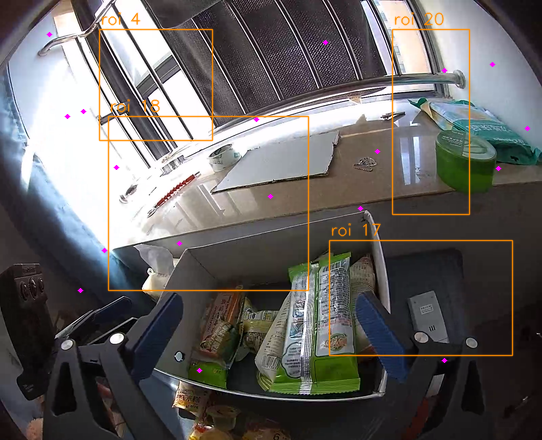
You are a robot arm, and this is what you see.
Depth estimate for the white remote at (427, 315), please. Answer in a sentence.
I'd estimate 0.194 m.

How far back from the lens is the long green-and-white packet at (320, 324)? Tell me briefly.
Looks like 0.172 m.

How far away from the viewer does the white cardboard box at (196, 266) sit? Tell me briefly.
Roughly 0.341 m from the viewpoint.

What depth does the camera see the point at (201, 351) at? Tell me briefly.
Depth: 0.286 m.

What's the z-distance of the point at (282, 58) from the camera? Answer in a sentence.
The point at (282, 58) sits about 0.445 m away.

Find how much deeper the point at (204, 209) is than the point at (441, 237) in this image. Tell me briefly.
0.184 m.

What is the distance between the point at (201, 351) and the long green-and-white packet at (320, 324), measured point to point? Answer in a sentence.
My estimate is 0.218 m.

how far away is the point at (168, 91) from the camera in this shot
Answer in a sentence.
Its depth is about 0.575 m.

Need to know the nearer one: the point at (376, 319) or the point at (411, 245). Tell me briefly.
Closer: the point at (376, 319)

